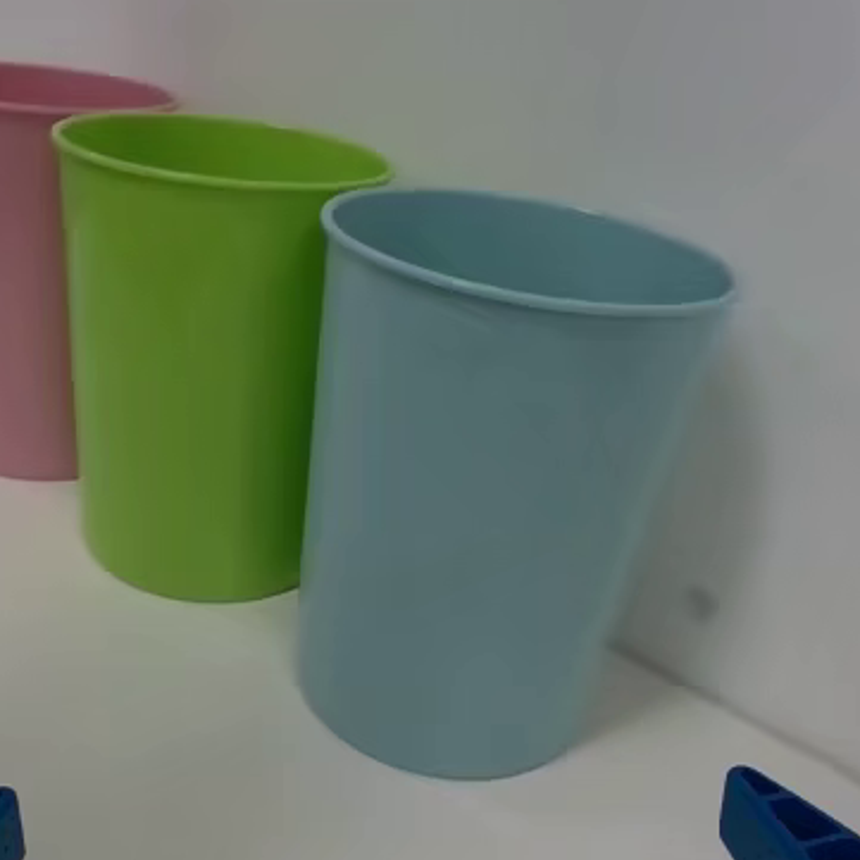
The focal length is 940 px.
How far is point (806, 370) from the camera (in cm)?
41.2
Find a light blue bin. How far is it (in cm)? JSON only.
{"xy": [494, 430], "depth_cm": 33.2}
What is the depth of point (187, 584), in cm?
50.8
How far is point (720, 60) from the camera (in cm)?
38.9
